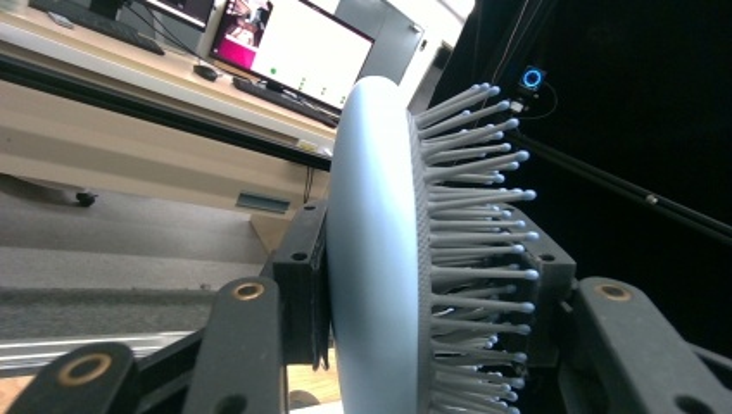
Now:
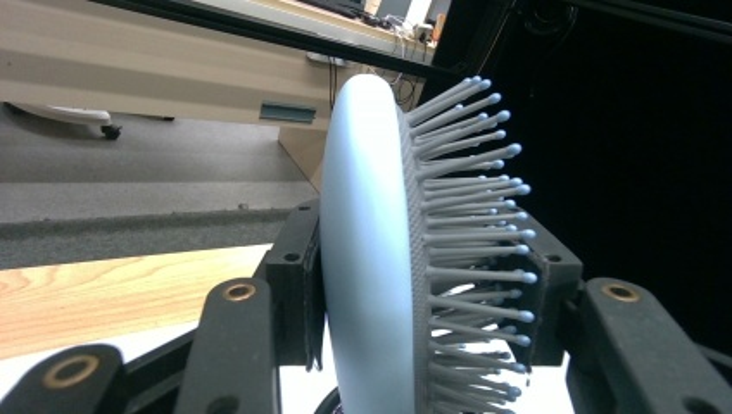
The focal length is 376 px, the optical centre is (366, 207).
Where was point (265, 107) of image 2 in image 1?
[242, 196]
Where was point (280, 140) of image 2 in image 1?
[252, 221]
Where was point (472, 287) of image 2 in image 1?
moved
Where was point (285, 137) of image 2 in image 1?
[257, 220]
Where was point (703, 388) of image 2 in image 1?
on the gripper
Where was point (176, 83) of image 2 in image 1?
[163, 168]
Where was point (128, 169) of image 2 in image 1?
[95, 239]
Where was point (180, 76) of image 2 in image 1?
[167, 163]
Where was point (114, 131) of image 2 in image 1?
[89, 199]
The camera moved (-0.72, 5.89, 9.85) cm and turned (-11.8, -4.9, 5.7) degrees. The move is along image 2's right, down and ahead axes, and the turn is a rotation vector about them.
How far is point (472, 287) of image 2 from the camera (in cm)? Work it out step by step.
In image 1: it moved, so can't triangulate
Depth by eye ≈ 8.7 cm
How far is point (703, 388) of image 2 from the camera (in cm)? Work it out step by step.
In image 1: it moves with the camera, so can't triangulate
Depth by eye ≈ 5.0 cm
